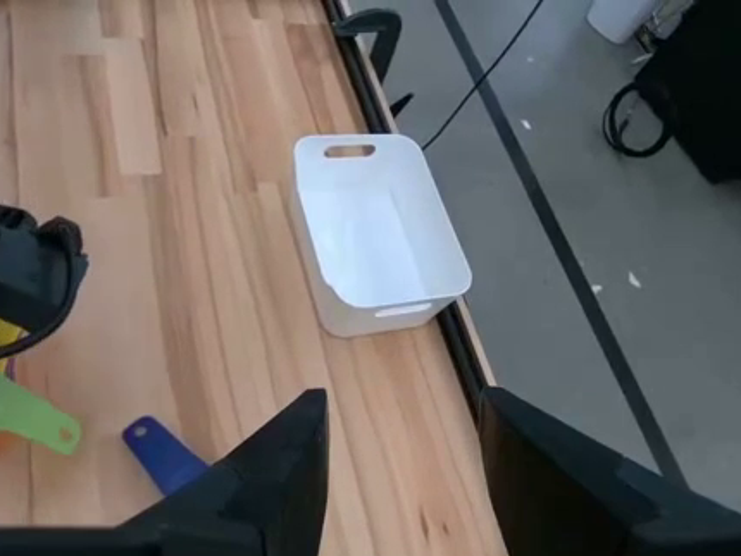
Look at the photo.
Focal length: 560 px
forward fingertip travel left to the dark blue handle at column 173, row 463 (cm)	27.4
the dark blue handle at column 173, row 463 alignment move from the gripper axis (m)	0.154 to the left, 0.212 down
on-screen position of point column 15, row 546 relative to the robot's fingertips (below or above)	below
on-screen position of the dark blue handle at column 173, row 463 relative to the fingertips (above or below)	below
